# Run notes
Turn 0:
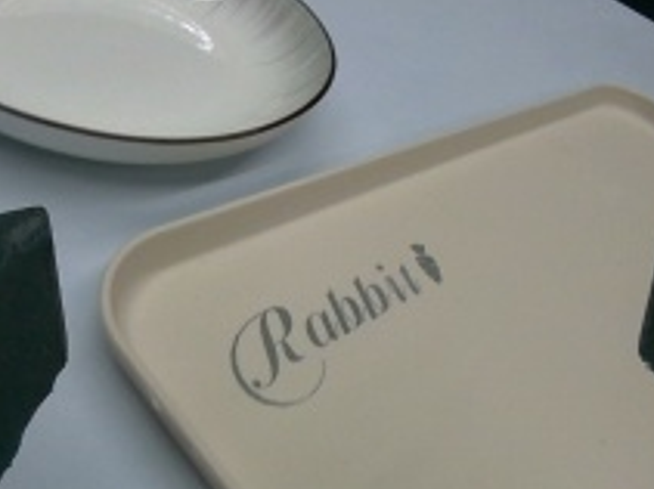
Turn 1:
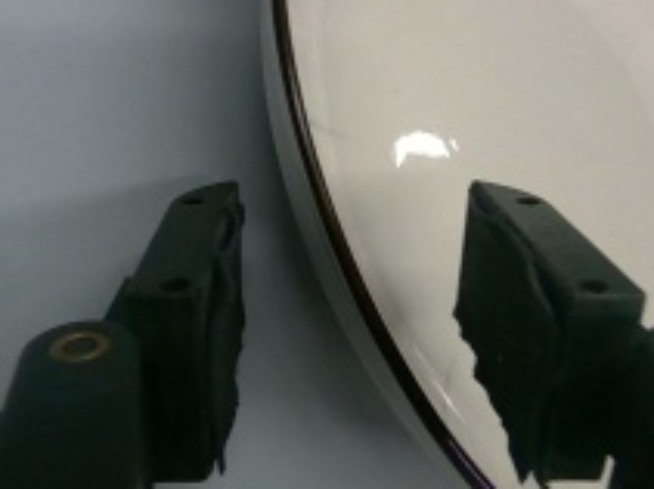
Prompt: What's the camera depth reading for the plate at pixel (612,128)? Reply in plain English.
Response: The distance from the camera to the plate at pixel (612,128) is 17.9 centimetres.

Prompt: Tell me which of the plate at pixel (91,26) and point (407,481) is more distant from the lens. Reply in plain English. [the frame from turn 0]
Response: Depth comparison of the plate at pixel (91,26) and point (407,481): the farther is the plate at pixel (91,26).

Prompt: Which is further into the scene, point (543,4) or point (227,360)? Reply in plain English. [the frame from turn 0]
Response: Between point (543,4) and point (227,360), the greater distance from the camera belongs to point (543,4).

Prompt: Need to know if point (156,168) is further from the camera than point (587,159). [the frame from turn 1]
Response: nope

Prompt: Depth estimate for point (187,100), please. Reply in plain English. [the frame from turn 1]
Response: Point (187,100) sits 11.2 centimetres from the camera.

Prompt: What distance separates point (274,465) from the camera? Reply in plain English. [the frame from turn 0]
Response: The distance from the camera to point (274,465) is 17.1 centimetres.

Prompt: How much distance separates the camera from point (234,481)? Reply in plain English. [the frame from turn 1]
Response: The distance between the camera and point (234,481) comes out to 9.8 centimetres.

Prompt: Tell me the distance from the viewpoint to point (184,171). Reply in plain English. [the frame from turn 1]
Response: The distance between the lens and point (184,171) is 10.8 centimetres.

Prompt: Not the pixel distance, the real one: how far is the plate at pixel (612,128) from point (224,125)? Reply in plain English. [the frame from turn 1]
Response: Taking depth into account, the plate at pixel (612,128) and point (224,125) are 11.3 centimetres apart.

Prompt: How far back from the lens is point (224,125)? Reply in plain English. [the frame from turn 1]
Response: Relative to the camera, point (224,125) sits at a depth of 11.5 centimetres.

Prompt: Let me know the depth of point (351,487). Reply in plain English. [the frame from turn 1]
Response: The depth at point (351,487) is 10.9 centimetres.

